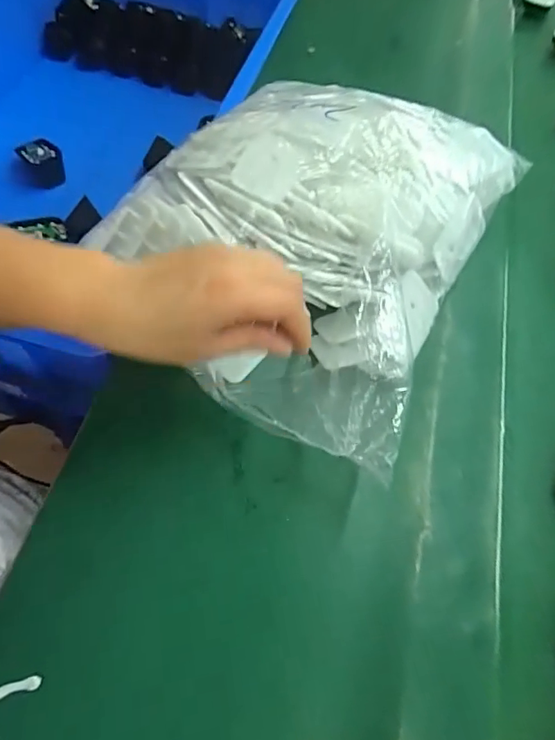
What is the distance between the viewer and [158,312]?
0.26 m

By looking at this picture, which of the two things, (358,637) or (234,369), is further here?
(234,369)

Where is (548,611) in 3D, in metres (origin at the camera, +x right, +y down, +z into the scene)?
(0.174, 0.155, 0.318)

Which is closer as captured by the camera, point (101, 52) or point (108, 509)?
point (108, 509)

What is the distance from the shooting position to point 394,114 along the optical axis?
393 mm

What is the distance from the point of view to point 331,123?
383 millimetres

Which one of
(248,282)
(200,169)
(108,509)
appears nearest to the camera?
(248,282)

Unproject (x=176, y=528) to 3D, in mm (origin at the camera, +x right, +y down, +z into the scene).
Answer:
(-69, 109, 340)

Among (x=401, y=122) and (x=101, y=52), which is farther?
(x=101, y=52)

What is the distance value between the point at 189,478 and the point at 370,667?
16.6cm

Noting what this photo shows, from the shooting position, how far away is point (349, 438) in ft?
0.99

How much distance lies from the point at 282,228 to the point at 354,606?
26.7 cm

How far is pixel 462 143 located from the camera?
15.62 inches

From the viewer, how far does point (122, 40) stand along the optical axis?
2.364 feet

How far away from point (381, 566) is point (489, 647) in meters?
0.07

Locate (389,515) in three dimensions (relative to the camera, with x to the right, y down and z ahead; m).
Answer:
(0.076, 0.098, 0.334)

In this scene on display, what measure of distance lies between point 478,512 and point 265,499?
0.477 ft

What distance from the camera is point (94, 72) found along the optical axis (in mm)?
730

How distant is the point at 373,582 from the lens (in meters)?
0.32

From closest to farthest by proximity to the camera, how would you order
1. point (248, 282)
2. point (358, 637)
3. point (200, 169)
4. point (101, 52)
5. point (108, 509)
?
point (248, 282) → point (358, 637) → point (108, 509) → point (200, 169) → point (101, 52)

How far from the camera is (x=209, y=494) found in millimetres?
347

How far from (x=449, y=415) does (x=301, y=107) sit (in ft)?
0.89

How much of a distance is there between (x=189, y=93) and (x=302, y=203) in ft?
1.59
